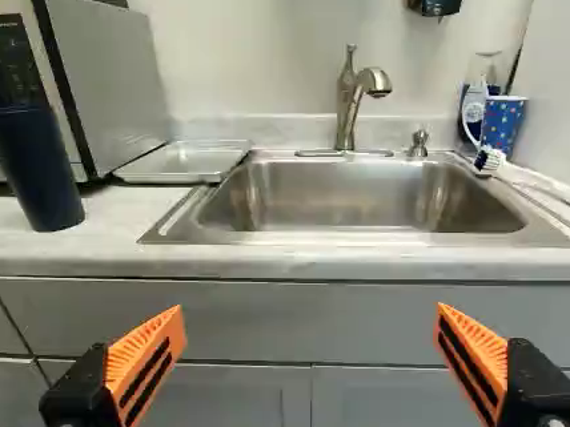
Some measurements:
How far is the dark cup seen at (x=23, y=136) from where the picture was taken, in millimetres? 405 mm
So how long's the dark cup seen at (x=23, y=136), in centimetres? 17.1 cm
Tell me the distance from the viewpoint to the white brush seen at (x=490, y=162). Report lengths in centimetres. 64.4 cm
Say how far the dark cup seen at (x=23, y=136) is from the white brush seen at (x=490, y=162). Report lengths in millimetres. 779 mm
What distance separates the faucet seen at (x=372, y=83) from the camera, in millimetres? 590 mm
